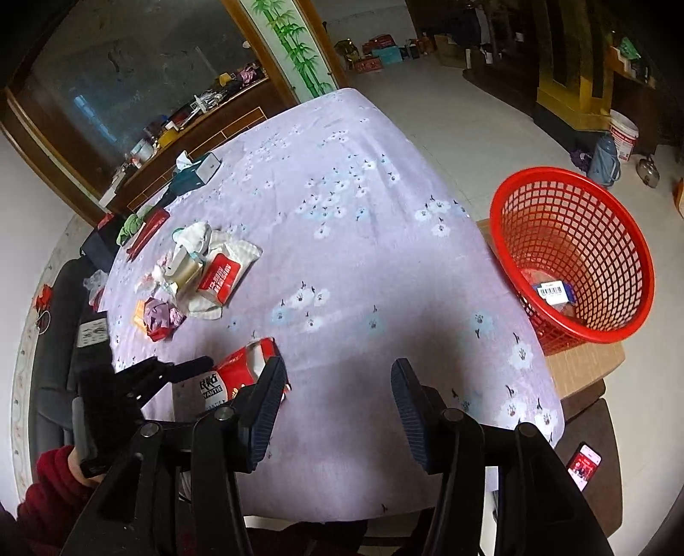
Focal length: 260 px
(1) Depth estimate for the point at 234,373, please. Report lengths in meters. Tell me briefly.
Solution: The point at 234,373 has a depth from the camera of 0.214 m.
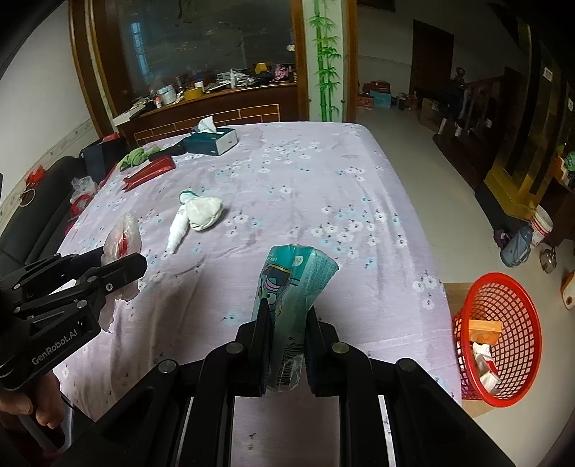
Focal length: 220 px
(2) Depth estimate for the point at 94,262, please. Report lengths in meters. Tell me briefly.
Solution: The point at 94,262 has a depth from the camera of 0.128 m.
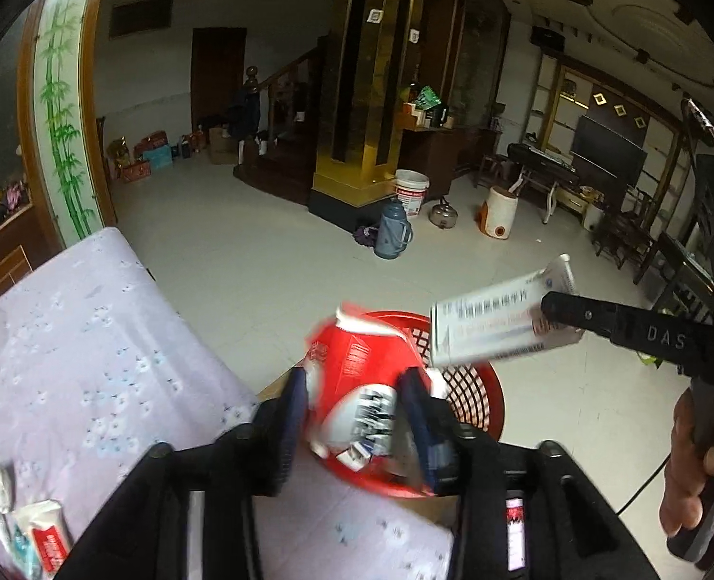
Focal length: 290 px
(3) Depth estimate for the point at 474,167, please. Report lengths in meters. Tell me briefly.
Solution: The point at 474,167 has a depth from the camera of 3.710 m.
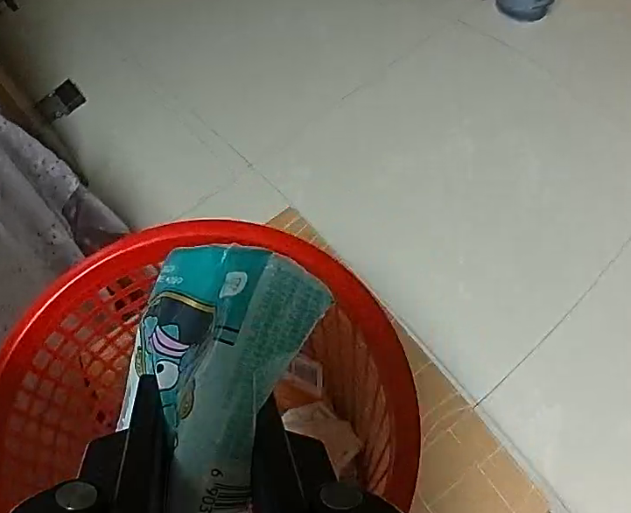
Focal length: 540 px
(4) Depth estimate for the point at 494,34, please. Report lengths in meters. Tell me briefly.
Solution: The point at 494,34 has a depth from the camera of 1.433 m.
